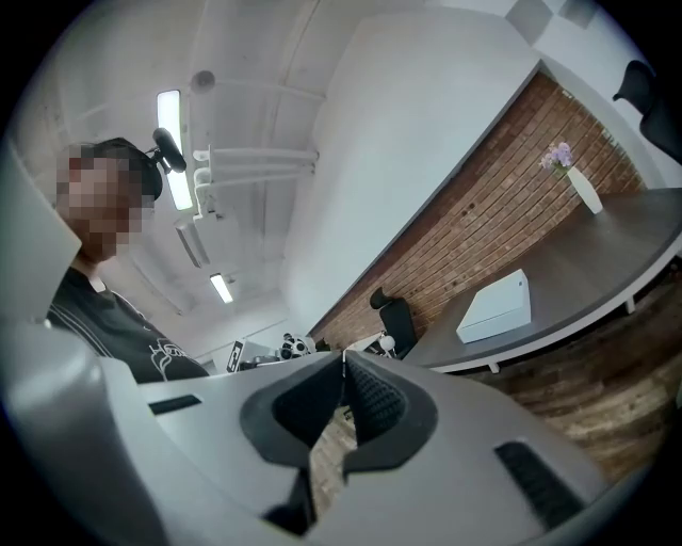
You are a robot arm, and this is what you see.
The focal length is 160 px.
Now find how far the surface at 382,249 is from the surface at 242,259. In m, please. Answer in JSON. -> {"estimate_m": 3.04}
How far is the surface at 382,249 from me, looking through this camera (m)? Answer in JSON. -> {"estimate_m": 1.46}
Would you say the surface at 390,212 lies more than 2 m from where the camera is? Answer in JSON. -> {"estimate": false}
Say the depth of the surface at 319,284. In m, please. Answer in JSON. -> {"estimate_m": 2.69}
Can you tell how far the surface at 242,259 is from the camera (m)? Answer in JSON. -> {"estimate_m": 3.15}
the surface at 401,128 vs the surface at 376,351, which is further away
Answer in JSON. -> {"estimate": "surface at 376,351"}
